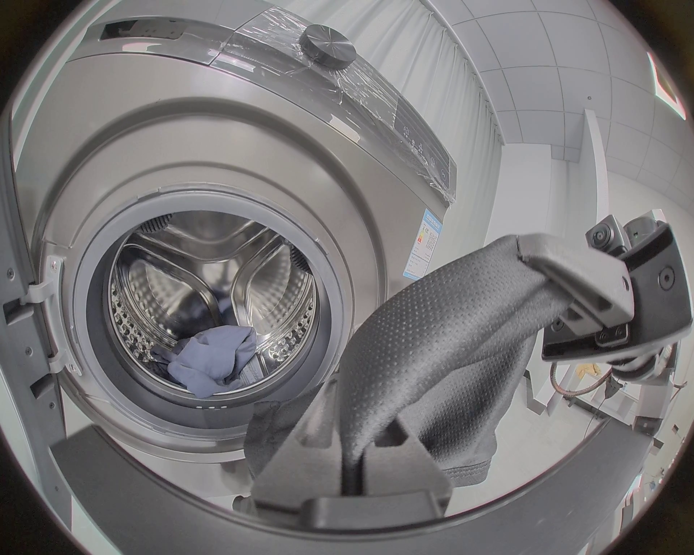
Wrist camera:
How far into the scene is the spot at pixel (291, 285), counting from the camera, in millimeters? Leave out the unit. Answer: 541
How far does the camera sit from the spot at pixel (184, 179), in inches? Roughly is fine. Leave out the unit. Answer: 4
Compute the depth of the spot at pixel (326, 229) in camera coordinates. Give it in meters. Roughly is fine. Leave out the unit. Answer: 0.20
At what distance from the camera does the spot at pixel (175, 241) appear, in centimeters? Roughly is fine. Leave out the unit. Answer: 31
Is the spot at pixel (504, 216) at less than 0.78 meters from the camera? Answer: No
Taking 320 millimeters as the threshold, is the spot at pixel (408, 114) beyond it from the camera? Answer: No
